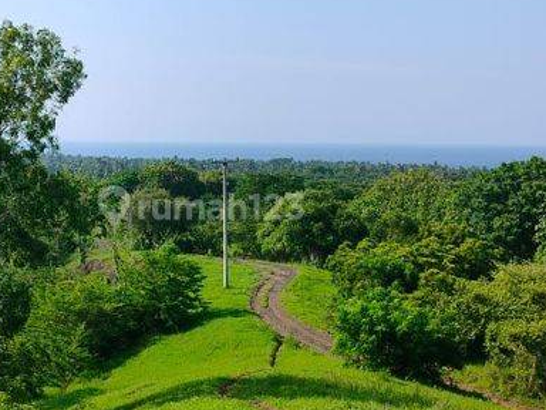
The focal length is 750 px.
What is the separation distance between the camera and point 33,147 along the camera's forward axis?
69.1 ft

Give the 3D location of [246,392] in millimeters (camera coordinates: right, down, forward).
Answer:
(-804, 5646, 22518)

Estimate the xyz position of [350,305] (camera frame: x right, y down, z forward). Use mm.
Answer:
(2910, 3808, 28710)

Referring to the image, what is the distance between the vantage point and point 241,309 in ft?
141

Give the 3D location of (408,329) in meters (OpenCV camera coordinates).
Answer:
(4.76, 4.40, 26.96)

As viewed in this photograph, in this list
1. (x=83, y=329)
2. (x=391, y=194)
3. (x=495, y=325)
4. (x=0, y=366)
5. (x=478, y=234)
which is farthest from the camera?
(x=391, y=194)

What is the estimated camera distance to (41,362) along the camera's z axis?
76.7 feet

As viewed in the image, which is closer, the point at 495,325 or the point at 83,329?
the point at 495,325

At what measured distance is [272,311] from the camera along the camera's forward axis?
146ft

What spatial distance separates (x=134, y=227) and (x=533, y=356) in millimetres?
54157

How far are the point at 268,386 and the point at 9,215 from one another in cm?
945

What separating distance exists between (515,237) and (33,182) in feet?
133

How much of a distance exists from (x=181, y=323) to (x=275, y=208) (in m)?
28.4

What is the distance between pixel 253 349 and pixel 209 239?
1718 inches

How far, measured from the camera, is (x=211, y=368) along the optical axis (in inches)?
1169

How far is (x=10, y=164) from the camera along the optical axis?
2071 centimetres

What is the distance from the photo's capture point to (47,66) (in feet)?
68.8

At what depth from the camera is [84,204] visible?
74.1 ft

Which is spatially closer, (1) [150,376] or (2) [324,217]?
(1) [150,376]

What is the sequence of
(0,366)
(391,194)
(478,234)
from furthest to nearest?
(391,194)
(478,234)
(0,366)

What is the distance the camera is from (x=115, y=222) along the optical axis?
65.8 metres

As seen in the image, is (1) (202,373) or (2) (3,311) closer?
(2) (3,311)

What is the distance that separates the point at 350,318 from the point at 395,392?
523 cm
